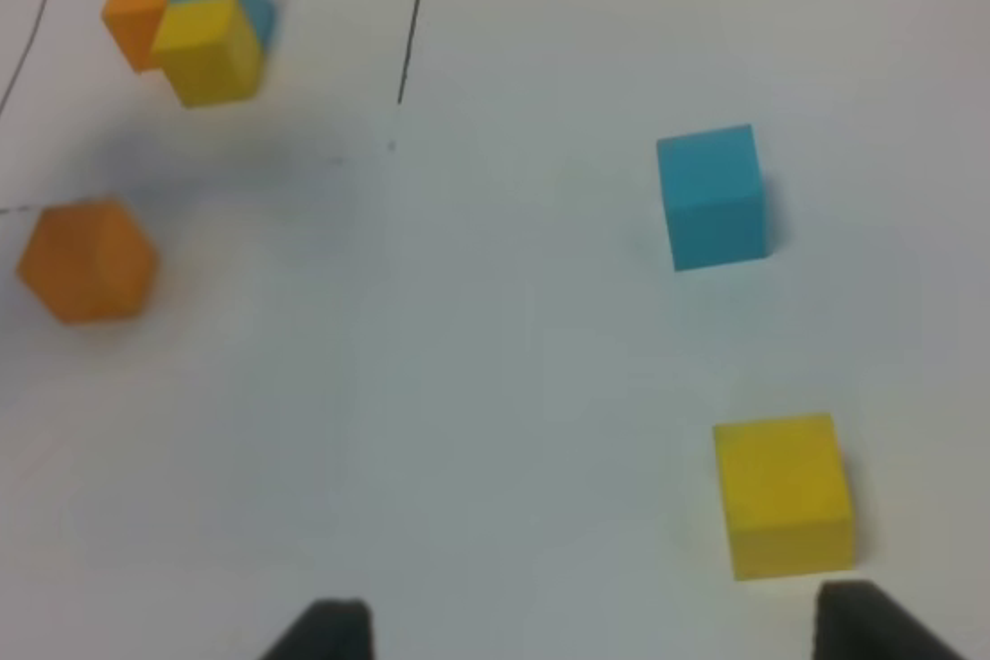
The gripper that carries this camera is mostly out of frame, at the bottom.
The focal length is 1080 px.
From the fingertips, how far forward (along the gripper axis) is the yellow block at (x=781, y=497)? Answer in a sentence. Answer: For the fingertips to be even with the yellow block at (x=781, y=497), the arm must advance 0.213m.
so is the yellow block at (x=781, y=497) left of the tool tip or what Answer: No
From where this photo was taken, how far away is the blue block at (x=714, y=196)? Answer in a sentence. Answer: Seen from the camera, the blue block at (x=714, y=196) lies at a depth of 0.431m.
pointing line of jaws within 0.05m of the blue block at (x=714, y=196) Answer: No
